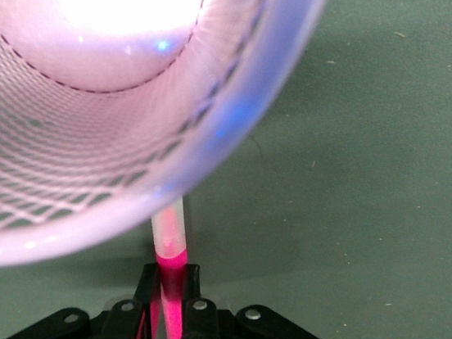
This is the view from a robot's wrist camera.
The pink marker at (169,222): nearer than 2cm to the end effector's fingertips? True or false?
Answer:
false
